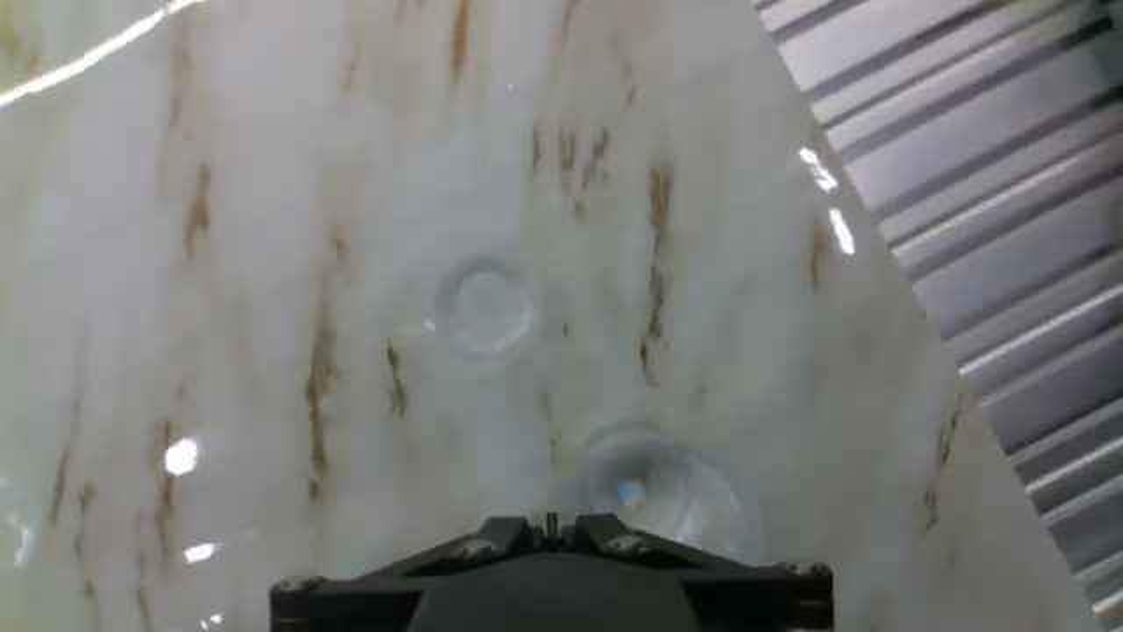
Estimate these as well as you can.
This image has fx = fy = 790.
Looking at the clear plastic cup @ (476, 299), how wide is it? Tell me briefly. 7 cm wide.
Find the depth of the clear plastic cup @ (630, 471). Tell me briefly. I'd estimate 42 cm.
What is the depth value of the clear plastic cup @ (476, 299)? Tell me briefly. Estimated at 44 cm.
